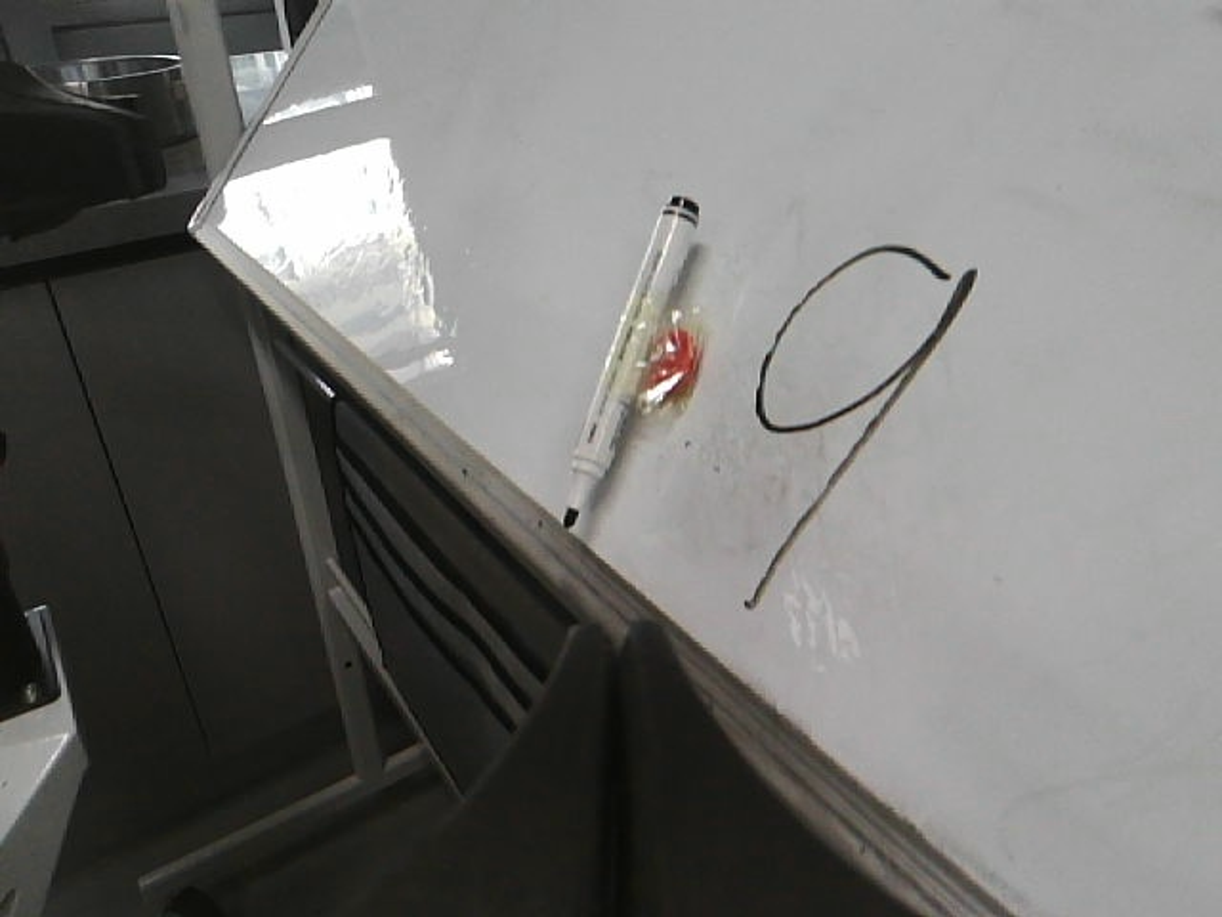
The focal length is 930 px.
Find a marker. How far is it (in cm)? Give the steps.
Pixel: (669, 249)
Endpoints: (568, 527), (685, 199)
Apparent span = √((685 - 568)² + (527 - 199)²) = 348 px
Actual span ≈ 13.3 cm
Depth = focal length × actual span / apparent span = 930 × 13.3 / 348 = 35.5 cm
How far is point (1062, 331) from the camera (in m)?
0.270
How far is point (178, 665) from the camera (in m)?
1.174
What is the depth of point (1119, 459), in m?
0.247
